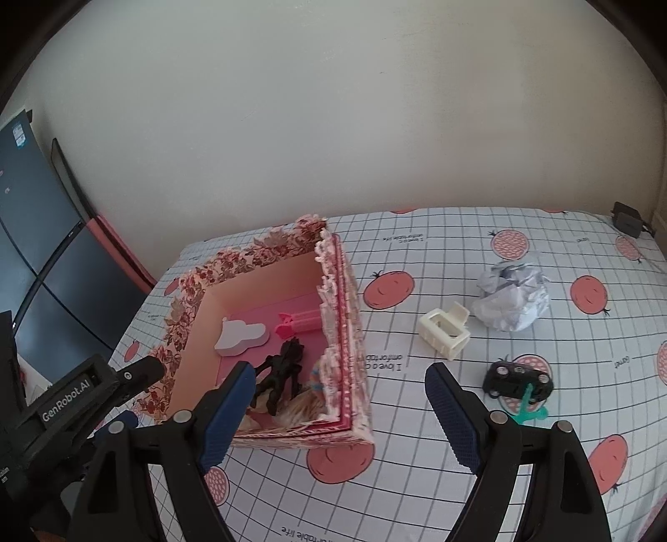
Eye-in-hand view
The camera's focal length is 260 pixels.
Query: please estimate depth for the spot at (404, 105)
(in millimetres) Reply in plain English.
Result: Roughly 350 millimeters from the viewpoint.
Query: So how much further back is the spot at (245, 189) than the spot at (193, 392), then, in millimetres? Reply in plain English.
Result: Roughly 315 millimeters.
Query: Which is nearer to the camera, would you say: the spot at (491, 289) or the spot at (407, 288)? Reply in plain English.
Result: Closer: the spot at (491, 289)
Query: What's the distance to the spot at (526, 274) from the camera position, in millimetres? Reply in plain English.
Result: Estimated at 208 millimeters.
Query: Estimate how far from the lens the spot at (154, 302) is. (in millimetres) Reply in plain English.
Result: I'd estimate 553 millimeters.
